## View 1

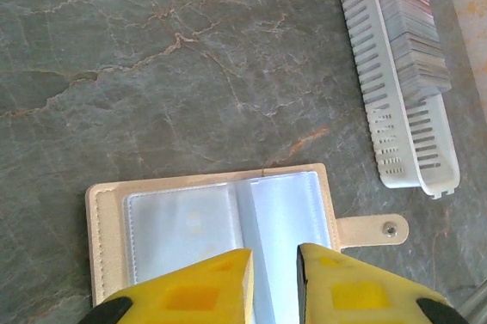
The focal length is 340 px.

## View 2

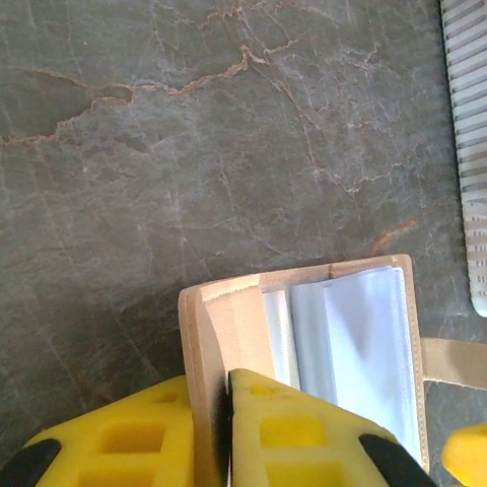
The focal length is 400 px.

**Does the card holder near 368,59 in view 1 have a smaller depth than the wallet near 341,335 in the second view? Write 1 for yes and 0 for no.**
0

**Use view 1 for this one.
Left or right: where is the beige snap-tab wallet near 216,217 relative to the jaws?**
left

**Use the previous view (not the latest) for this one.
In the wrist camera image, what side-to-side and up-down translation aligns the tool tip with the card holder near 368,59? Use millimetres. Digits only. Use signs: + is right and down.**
(85, -1)

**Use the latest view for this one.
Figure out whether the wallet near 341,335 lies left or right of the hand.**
right

